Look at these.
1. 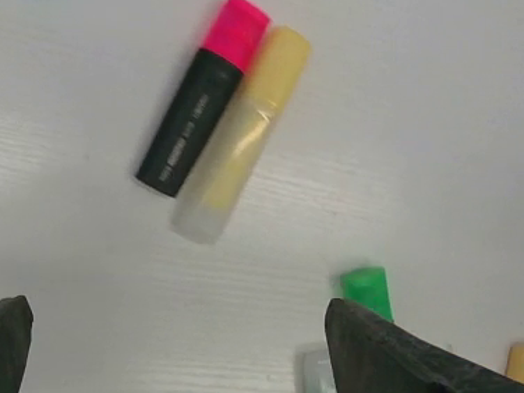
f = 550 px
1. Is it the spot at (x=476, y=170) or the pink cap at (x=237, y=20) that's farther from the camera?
The spot at (x=476, y=170).
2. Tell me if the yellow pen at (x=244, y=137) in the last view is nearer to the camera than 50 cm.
Yep.
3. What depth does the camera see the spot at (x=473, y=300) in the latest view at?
Approx. 35.6 cm.
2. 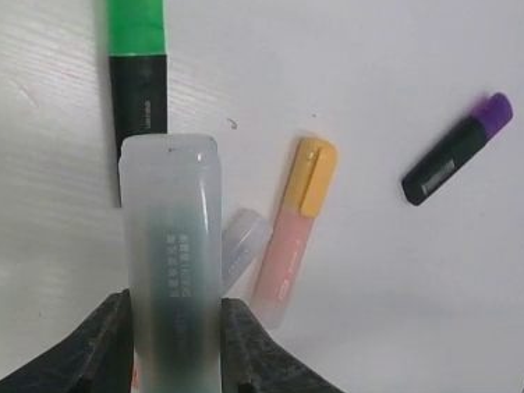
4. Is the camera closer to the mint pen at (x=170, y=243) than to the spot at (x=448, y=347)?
Yep.
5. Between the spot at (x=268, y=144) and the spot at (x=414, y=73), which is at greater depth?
The spot at (x=414, y=73).
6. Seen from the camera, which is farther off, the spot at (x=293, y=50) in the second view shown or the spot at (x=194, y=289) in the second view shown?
The spot at (x=293, y=50) in the second view shown.
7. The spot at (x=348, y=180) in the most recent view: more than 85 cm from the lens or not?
Nope.
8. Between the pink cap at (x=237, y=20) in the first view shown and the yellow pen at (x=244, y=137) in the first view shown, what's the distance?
Approx. 5.7 cm.
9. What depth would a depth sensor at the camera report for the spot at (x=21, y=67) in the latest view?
Approx. 22.4 cm.
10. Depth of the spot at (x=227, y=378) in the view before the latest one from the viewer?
Approx. 29.6 cm.
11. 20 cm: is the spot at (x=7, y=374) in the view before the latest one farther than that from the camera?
Nope.
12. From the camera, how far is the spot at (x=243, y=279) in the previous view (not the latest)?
Approx. 29.8 cm.
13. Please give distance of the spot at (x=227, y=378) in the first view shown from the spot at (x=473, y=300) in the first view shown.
Approx. 16.7 cm.
